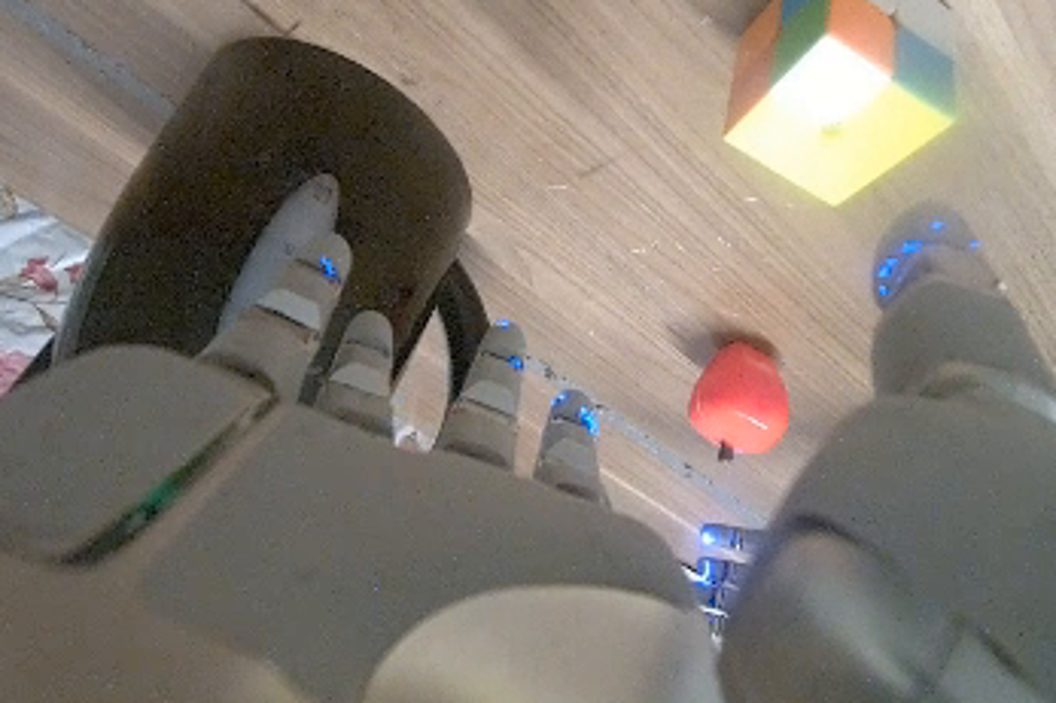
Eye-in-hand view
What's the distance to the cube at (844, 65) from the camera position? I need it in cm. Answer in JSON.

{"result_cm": 19.3}

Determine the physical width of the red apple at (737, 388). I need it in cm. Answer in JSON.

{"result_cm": 5.3}

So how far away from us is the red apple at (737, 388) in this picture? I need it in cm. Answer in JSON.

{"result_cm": 39.2}

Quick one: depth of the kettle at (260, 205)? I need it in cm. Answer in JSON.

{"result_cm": 28.0}

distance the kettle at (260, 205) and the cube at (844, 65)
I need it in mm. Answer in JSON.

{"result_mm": 221}

